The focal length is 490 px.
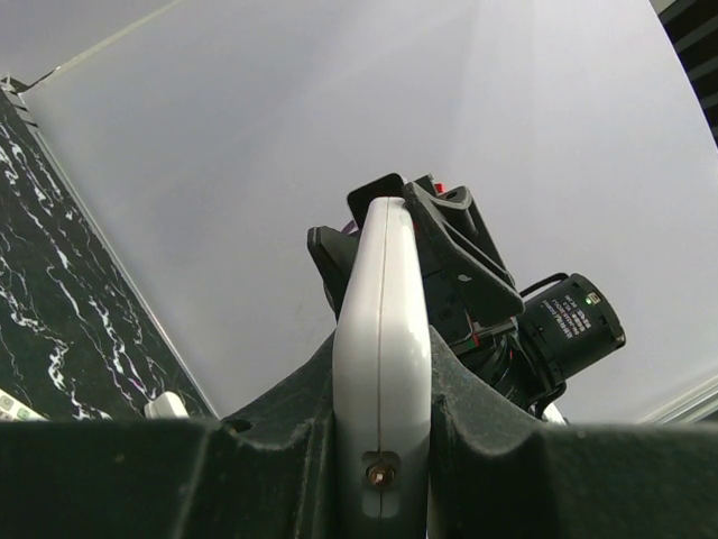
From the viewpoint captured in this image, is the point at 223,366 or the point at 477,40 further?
the point at 223,366

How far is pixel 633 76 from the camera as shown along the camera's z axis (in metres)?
0.758

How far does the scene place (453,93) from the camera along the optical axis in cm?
79.0

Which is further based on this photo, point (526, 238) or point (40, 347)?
point (526, 238)

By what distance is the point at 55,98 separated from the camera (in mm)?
857

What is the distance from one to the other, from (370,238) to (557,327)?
0.655ft

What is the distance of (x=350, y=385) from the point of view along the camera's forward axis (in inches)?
3.09

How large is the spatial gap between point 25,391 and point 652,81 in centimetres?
94.9

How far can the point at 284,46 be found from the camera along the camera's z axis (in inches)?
32.14

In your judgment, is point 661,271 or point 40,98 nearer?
point 661,271

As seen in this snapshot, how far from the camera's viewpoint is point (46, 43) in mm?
781

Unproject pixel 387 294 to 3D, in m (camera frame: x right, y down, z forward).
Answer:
(0.006, 0.005, 0.094)

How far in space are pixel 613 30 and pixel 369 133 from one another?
427 millimetres

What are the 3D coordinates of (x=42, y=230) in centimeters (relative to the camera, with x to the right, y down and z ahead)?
(-41.5, -5.1, 66.4)

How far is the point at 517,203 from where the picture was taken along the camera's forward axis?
31.51 inches

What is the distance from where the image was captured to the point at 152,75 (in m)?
0.841

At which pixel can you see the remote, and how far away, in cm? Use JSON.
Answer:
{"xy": [380, 337], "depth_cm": 8.1}

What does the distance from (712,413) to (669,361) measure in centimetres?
18.2
